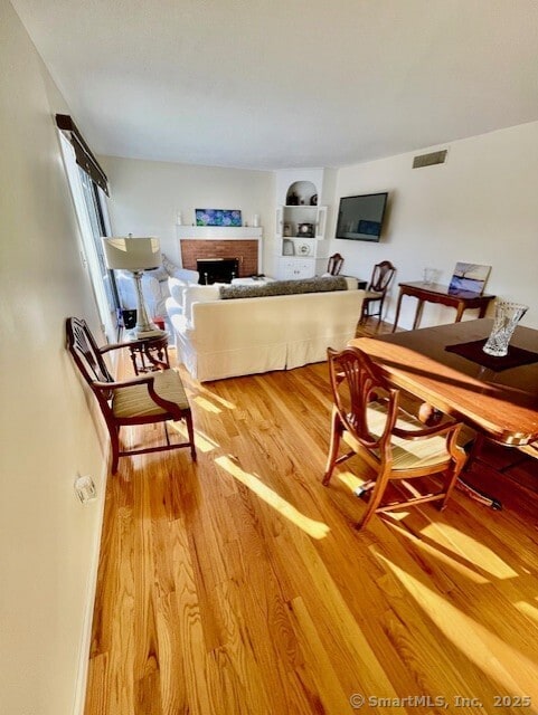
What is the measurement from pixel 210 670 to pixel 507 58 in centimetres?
342

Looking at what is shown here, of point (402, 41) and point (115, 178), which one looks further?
point (115, 178)

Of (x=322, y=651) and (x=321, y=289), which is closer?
(x=322, y=651)

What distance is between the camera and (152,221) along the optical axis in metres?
5.46

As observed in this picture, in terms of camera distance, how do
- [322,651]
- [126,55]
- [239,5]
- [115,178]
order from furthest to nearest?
[115,178]
[126,55]
[239,5]
[322,651]

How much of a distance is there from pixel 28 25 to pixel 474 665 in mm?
3475

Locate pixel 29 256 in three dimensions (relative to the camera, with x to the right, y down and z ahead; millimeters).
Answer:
(-897, -379, 1096)

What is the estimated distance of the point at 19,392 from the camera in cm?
84

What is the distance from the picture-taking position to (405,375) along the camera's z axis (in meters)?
1.42

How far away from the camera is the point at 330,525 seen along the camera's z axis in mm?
1516

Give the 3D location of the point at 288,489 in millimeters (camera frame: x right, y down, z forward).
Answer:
(111, 775, 1709)

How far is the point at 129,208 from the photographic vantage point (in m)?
5.23

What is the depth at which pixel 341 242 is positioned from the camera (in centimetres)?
567

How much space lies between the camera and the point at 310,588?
4.11ft

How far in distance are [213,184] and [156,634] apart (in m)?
6.33

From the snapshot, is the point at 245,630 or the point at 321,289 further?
the point at 321,289

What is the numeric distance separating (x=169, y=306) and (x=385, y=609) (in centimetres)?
294

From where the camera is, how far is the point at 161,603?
1.18 meters

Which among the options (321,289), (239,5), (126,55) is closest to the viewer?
(239,5)

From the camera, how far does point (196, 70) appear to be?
200cm

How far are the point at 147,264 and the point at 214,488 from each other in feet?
6.00

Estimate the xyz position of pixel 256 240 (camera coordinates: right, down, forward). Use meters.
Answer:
(-0.27, -2.52, 6.31)

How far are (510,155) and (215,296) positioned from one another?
334 cm
